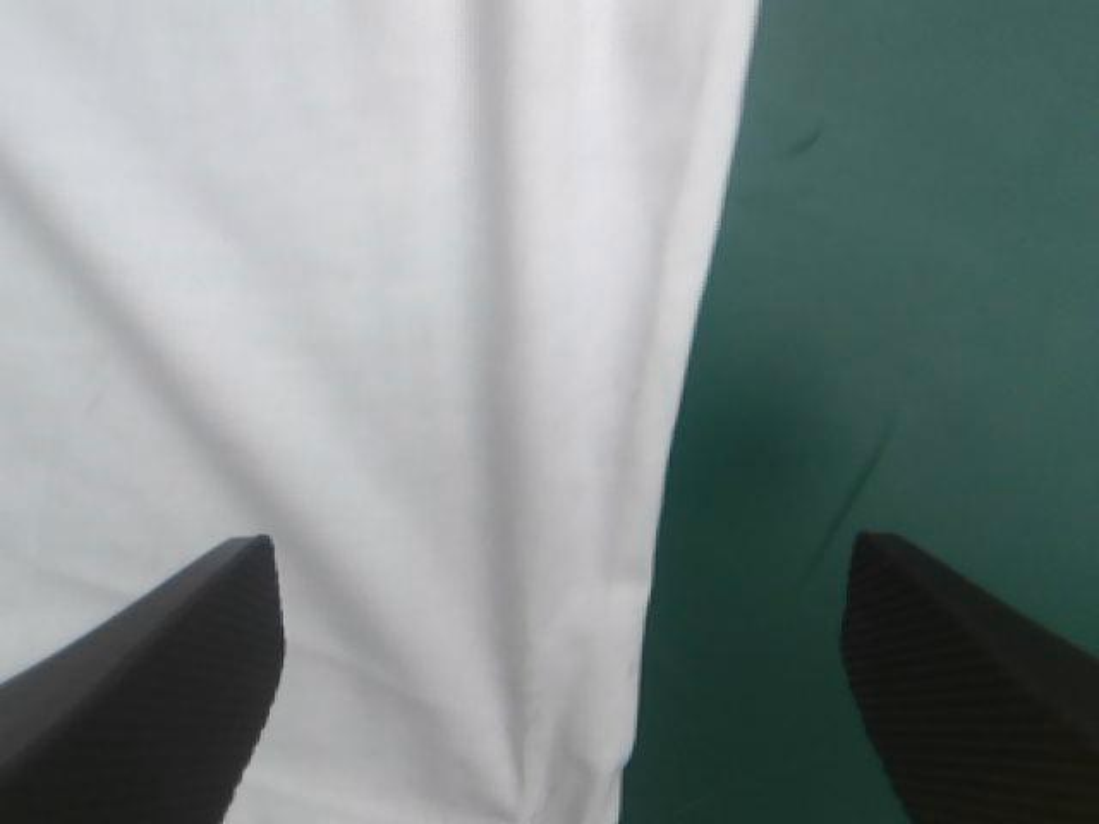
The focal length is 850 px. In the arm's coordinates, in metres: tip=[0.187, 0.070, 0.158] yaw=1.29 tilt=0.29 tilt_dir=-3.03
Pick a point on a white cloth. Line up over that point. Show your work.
White cloth: pixel (352, 266)
Spot straight below the gripper: (591, 474)
Error right in the image ≈ -0.058 m
Error up in the image ≈ 0.048 m
Image right, in the arm's axes = (cos(yaw), sin(yaw)) = (cos(1.29), sin(1.29)) = (0.277, 0.961)
Image up, in the arm's axes = (-sin(yaw), cos(yaw)) = (-0.961, 0.277)
Move = error right × image right + error up × image up = -0.058 × (0.277, 0.961) + 0.048 × (-0.961, 0.277) = (-0.062, -0.042) m
Target = tip + move = (0.187, 0.070) + (-0.062, -0.042) = (0.125, 0.028) m
Length of the move = √((-0.062)² + (-0.042)²) = 0.075 m
Already lined up (within 0.02 m)? 0.075 ≥ 0.02, so no
